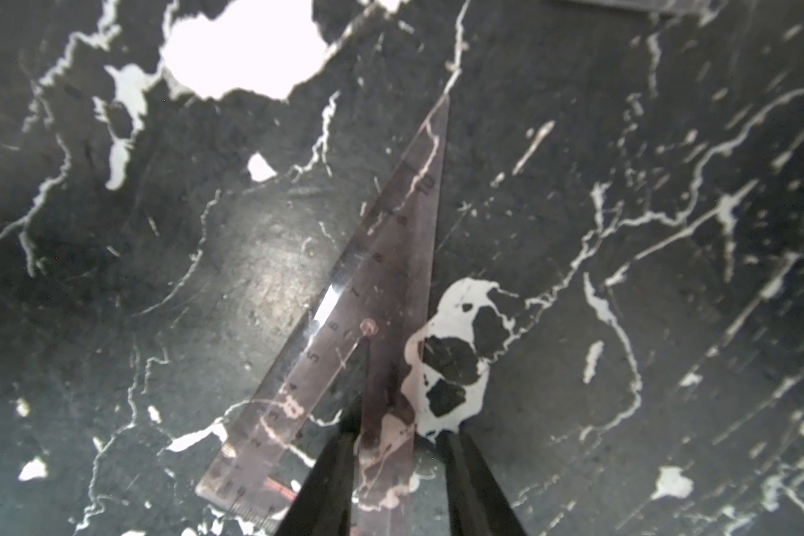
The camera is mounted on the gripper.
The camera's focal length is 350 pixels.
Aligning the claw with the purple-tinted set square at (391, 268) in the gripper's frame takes 0.3 cm to the left and 4.6 cm up.
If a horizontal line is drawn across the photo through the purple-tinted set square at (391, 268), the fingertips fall below it.
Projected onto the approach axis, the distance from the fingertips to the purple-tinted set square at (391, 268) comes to 1.2 cm.
